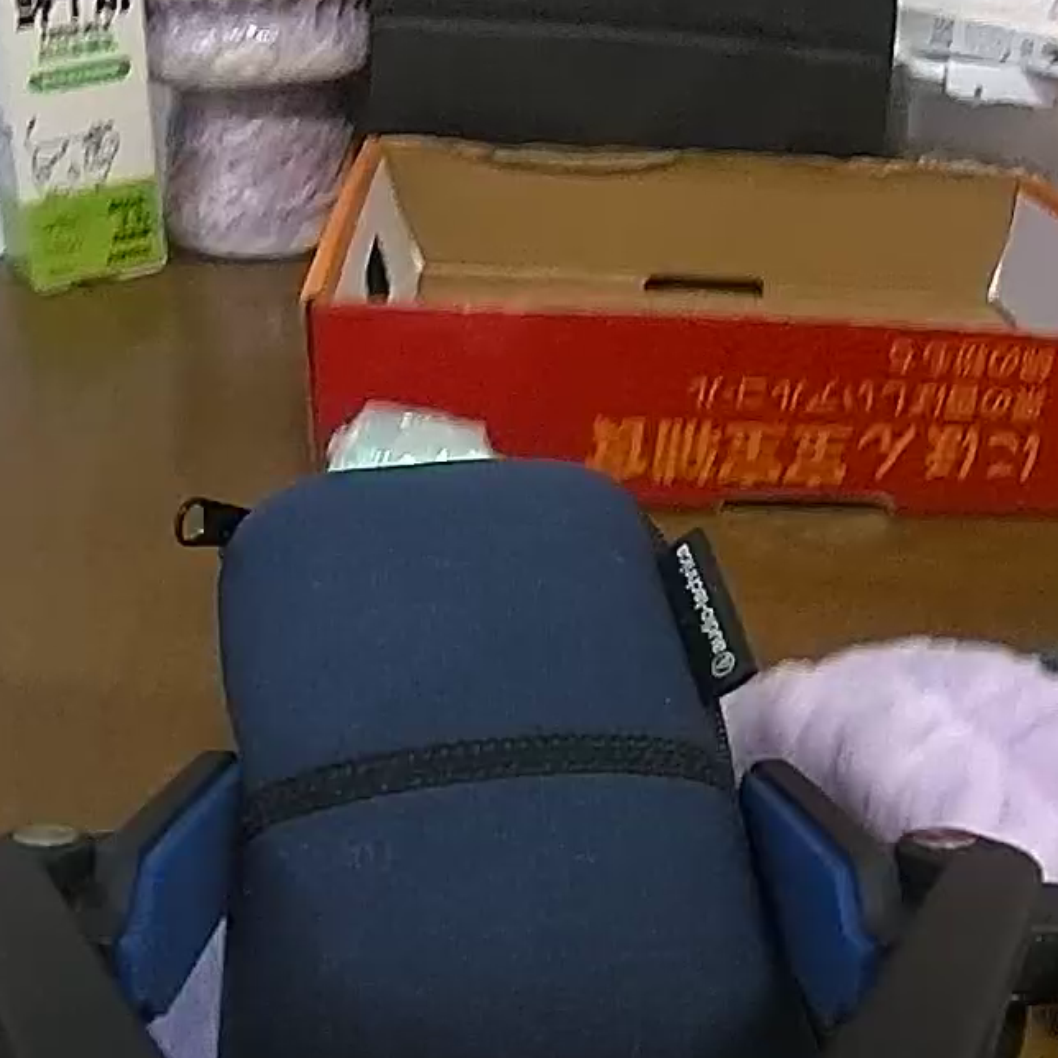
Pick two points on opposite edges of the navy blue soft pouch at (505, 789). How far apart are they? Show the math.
Real size ≈ 5.9 cm
Edge pixels: (243, 788), (732, 790)
Size in the image = sqrt((732 - 243)^2 + (790 - 788)^2) = 489 px
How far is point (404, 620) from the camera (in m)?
0.16
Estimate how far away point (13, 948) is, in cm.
8.0
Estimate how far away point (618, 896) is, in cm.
12.7
